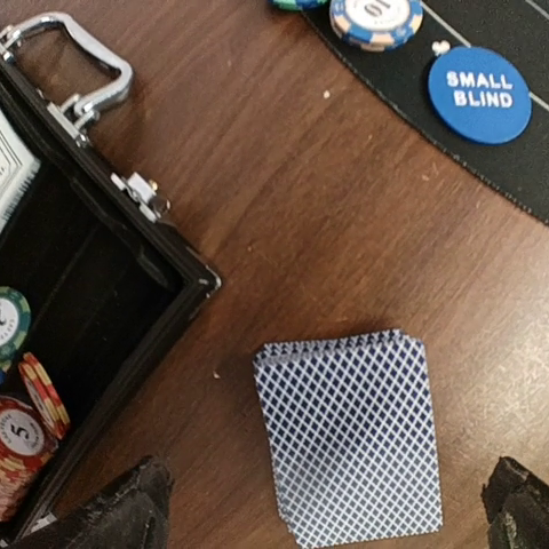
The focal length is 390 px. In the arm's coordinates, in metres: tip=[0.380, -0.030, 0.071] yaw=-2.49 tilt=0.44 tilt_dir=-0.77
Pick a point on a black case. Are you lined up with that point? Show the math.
Black case: at (111, 279)
Going straight down, the gripper lands at: (335, 429)
Offset right in the image ≈ -0.099 m
Offset up in the image ≈ 0.055 m
Image right, in the arm's axes = (cos(yaw), sin(yaw)) = (cos(-2.49), sin(-2.49)) = (-0.795, -0.606)
Image up, in the arm's axes = (-sin(yaw), cos(yaw)) = (0.606, -0.795)
Move = offset right × image right + offset up × image up = -0.099 × (-0.795, -0.606) + 0.055 × (0.606, -0.795) = (0.112, 0.016) m
New position = tip + move = (0.380, -0.030) + (0.112, 0.016) = (0.492, -0.014) m
Distance to move = √(0.112² + 0.016²) = 0.113 m
Lined up (within 0.02 m)? 0.113 ≥ 0.02, so no
